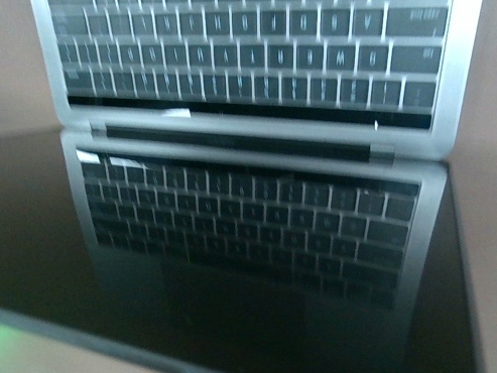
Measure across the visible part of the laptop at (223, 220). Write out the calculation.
Real span: about 20.3 cm
Opposite edges: (79, 222), (440, 218)
Span in pixels = sqrt((440 - 79)^2 + (222 - 218)^2) = 361 px
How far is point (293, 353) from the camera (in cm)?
14.2
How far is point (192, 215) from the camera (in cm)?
23.2
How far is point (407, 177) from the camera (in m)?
0.23
